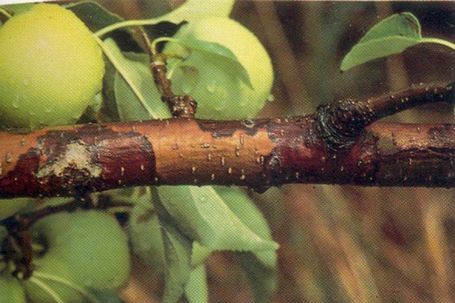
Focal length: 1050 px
the point at 284,175 depth from viewpoint (meters) ... 0.564
the green apple fruit at pixel 219,71 depth estimate (meters) ... 0.589
more distant of the point at 121,133 / the point at 68,251 ... point at 68,251
distance camera to the green leaf at pixel 210,220 (meters) ... 0.607
the point at 276,141 depth value (meters) ... 0.556
the point at 68,251 → the green apple fruit at pixel 219,71 length (meters) ... 0.148
